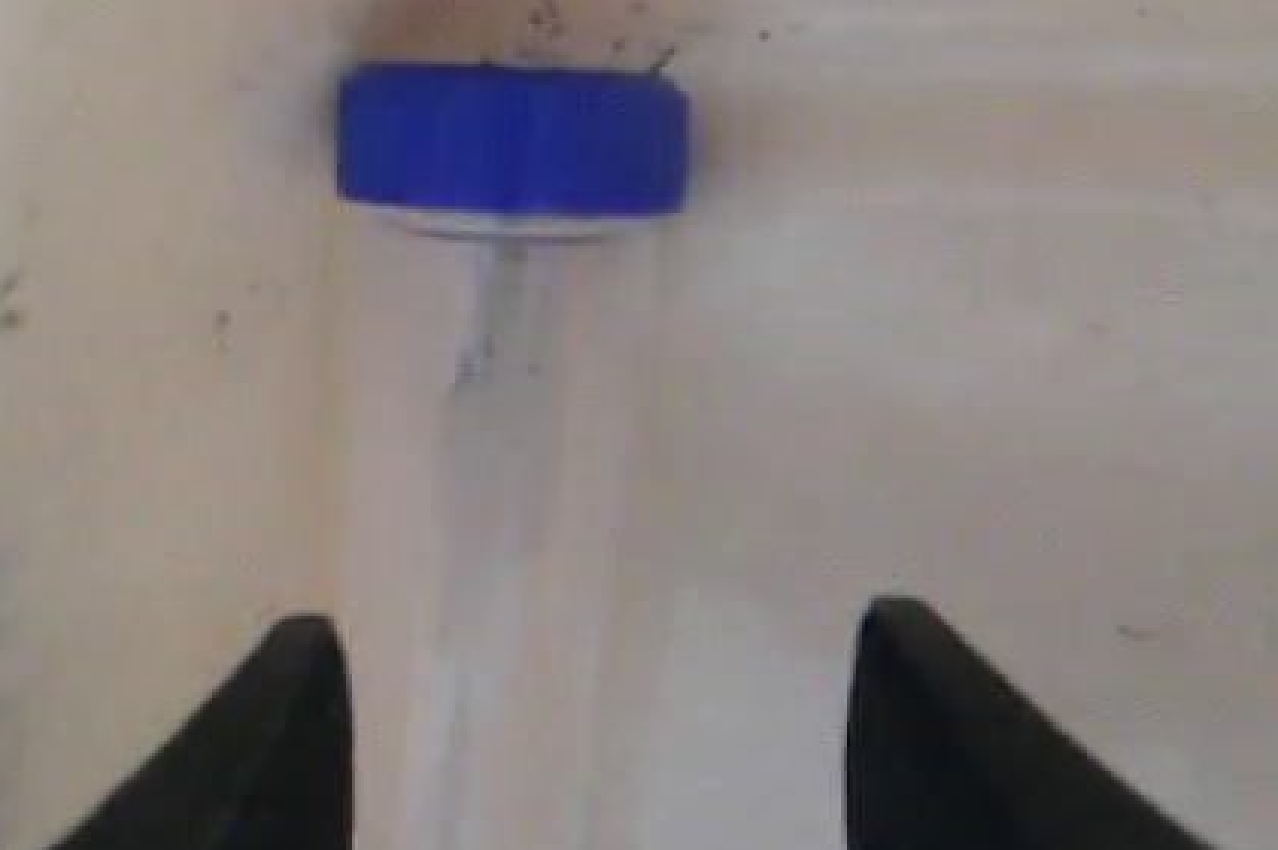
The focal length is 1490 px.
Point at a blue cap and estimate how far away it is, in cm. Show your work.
Location: (511, 138)
Endpoints: (339, 132), (688, 148)
Size in the image = √((688 - 339)² + (148 - 132)²) = 349 px
True size ≈ 3.3 cm
Distance from the camera = focal length × true size / size in the image = 1490 × 3.3 / 349 = 14.1 cm
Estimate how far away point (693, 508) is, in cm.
16.2
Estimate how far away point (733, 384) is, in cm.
15.9
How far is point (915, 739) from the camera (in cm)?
9.9
